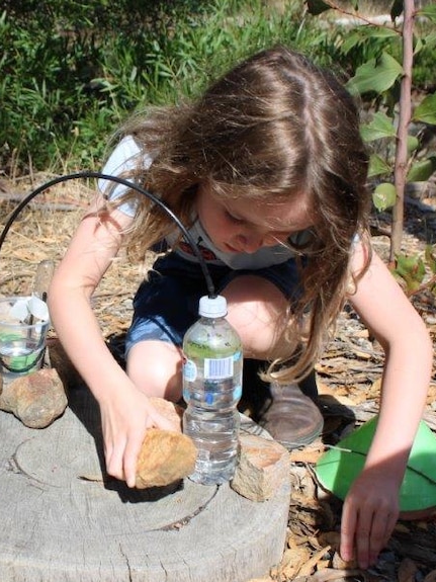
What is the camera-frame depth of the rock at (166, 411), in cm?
208.6
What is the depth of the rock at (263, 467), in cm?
189.8
